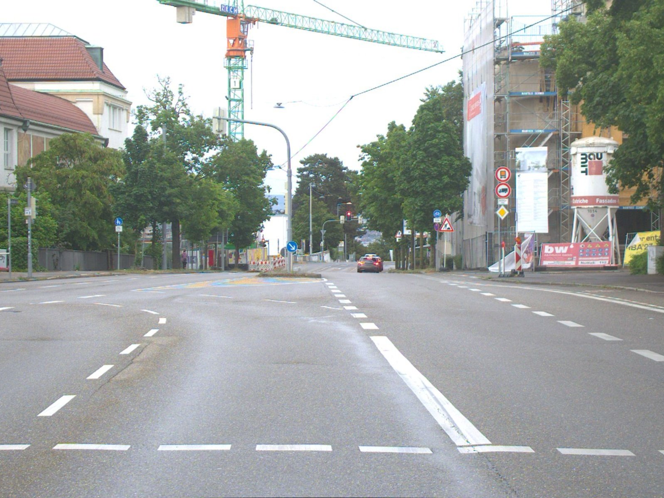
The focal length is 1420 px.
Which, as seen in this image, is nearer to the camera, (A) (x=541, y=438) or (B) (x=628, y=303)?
(A) (x=541, y=438)

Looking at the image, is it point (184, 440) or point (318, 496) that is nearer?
point (318, 496)

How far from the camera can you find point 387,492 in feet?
27.3

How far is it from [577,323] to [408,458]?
595 inches

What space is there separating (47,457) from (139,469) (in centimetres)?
76

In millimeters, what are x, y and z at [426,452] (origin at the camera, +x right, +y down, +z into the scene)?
(653, 1396, 9811)

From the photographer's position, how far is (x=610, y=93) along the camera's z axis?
1839 inches

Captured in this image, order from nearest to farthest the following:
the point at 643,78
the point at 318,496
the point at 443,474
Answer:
1. the point at 318,496
2. the point at 443,474
3. the point at 643,78

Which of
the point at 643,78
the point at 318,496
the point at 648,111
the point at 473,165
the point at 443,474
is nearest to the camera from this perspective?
the point at 318,496

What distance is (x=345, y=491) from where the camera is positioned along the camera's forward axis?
329 inches

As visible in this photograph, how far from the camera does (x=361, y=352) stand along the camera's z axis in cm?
1804

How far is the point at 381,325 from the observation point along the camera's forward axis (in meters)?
23.2

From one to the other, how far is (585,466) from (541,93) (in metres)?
67.5

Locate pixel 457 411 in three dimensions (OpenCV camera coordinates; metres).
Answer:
(1.06, 1.37, 12.05)

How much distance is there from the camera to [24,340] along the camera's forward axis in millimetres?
19968

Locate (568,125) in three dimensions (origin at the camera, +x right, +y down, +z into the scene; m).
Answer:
(12.64, -6.57, 76.10)

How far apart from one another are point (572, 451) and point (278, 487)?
261cm

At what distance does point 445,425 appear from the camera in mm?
11299

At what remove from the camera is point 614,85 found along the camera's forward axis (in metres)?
46.6

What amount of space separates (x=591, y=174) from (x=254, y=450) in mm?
62903

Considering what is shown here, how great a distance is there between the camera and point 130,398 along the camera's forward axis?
1279 centimetres

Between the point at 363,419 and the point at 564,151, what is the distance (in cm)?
6637

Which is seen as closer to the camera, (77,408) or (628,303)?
(77,408)
